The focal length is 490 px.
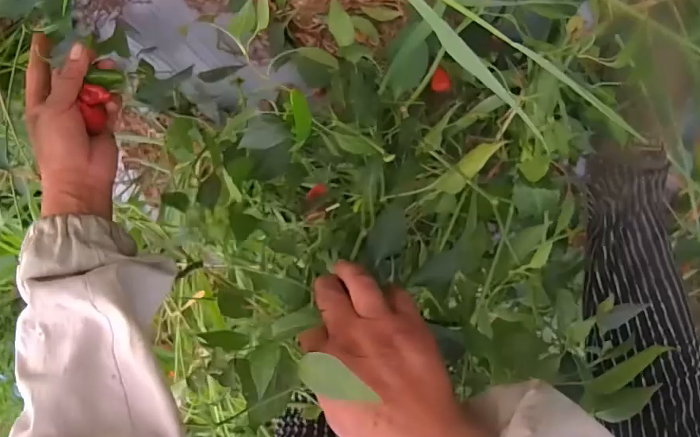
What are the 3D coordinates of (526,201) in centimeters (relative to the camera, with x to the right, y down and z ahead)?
(12.5, -1.3, 33.0)

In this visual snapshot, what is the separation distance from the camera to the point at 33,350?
28.8 cm

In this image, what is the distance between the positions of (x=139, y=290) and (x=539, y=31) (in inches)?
17.33

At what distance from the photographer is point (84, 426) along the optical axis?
0.27m

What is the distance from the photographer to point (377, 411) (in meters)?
0.27

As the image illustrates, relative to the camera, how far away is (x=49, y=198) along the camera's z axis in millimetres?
329

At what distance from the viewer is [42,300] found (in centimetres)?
28.1

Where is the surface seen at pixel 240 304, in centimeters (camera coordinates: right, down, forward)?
(-9.1, 7.1, 39.4)

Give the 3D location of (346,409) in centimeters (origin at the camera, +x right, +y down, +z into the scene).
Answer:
(-0.2, 11.3, 27.3)

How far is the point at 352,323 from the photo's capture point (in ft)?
0.99

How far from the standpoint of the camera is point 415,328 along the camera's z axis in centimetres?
30.0

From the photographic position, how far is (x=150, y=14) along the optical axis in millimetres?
548

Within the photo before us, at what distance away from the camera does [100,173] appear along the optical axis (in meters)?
0.36
